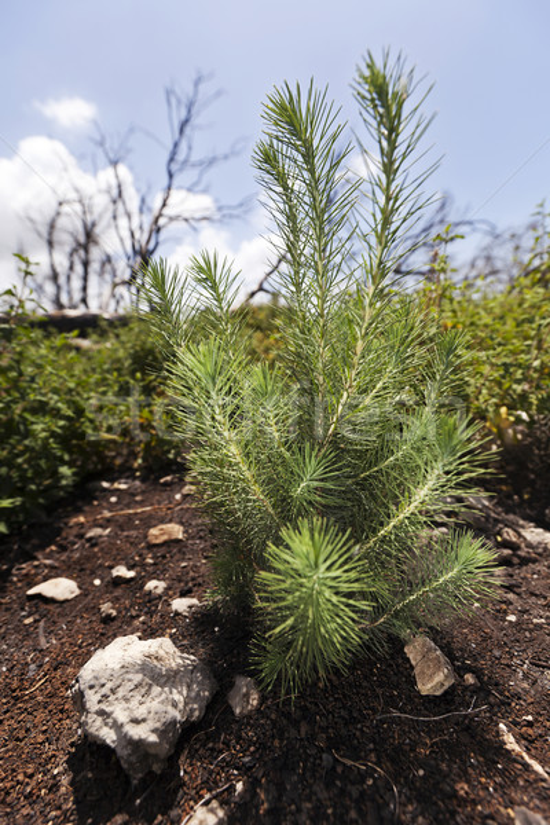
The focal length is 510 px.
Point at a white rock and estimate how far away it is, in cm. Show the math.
Location: (140, 699)
Edge pixels: (92, 740), (193, 656)
Size in the image = √((193 − 92)² + (740 − 656)²) = 131 px
Physical size ≈ 9.3 cm
Depth = focal length × physical size / size in the image = 510 × 9.3 / 131 = 36.2 cm
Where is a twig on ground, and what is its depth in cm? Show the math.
Location: (125, 512)
Edge pixels: (69, 523), (189, 505)
Size in the image = √((189 − 69)² + (523 − 505)²) = 121 px
Physical size ≈ 17.2 cm
Depth = focal length × physical size / size in the image = 510 × 17.2 / 121 = 72.5 cm
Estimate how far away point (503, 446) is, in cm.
70.8
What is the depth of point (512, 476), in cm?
70.5
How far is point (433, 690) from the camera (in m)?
0.380
